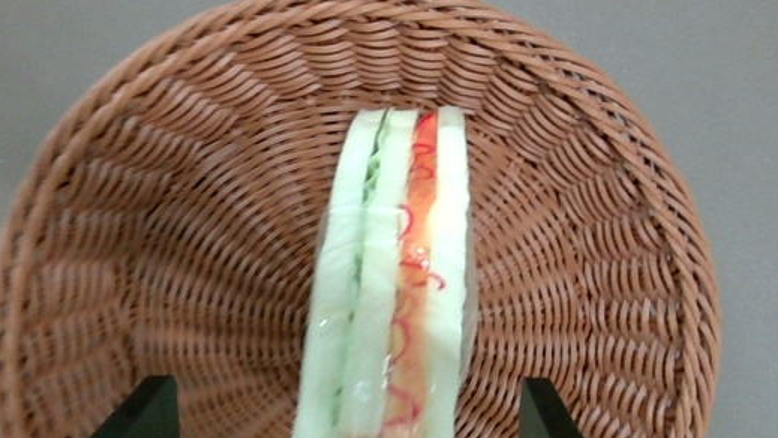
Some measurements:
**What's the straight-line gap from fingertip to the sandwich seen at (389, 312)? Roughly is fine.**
1 in

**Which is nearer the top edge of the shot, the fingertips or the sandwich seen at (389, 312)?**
the sandwich seen at (389, 312)

